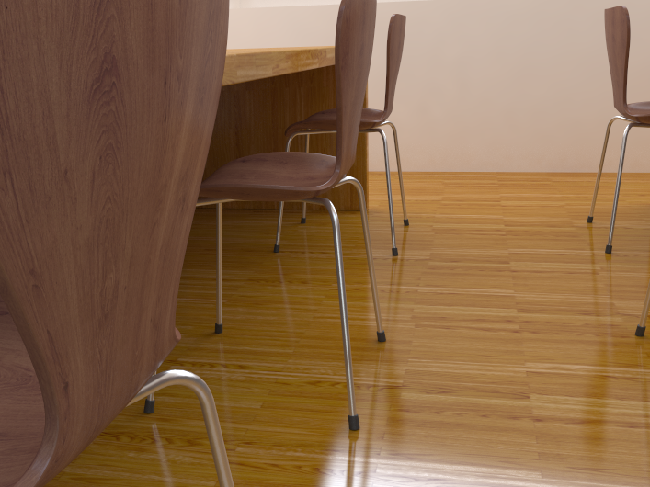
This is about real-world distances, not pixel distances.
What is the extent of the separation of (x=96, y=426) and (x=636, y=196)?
3.07 m

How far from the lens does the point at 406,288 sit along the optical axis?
6.88 feet

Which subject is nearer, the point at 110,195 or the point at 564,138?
the point at 110,195

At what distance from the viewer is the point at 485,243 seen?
2.55 m

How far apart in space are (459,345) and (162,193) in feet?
4.20

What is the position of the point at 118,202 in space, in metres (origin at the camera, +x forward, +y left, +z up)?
(0.44, 0.11, 0.02)

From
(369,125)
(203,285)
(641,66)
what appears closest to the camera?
(203,285)

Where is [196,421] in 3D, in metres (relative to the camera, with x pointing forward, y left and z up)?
(1.38, 0.22, -0.30)

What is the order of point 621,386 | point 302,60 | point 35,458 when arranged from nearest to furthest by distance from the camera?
point 35,458 < point 621,386 < point 302,60

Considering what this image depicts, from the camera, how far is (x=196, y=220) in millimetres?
2950

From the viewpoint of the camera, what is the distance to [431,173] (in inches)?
153

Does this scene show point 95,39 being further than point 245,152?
No

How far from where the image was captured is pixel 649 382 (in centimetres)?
152

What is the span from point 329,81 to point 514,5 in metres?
1.20

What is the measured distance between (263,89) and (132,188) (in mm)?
2617

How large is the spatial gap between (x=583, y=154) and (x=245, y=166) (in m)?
2.56

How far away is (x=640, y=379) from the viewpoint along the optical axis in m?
1.53

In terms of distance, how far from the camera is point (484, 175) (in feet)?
12.4

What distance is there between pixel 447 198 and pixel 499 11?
1013mm

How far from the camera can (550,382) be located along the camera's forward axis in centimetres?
152

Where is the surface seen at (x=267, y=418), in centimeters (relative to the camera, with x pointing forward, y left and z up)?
(139, 10, -30)

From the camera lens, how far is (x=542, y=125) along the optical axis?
380 centimetres

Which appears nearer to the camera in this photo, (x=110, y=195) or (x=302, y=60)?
(x=110, y=195)
